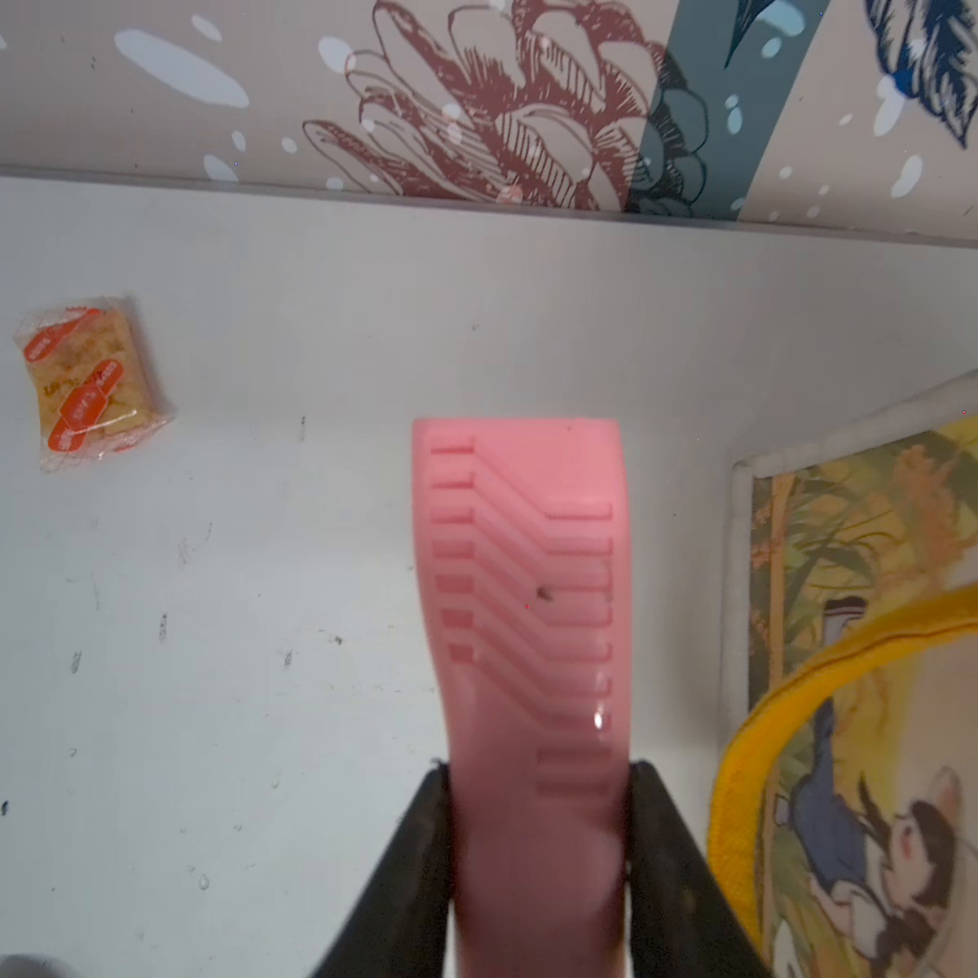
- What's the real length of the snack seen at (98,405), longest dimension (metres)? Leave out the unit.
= 0.079
